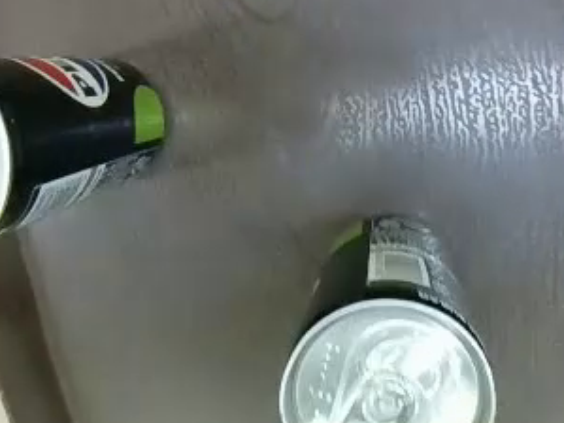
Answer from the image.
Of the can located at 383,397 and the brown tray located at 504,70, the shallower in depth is the can.
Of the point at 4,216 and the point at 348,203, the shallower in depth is the point at 4,216.
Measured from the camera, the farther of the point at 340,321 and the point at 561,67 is the point at 561,67.
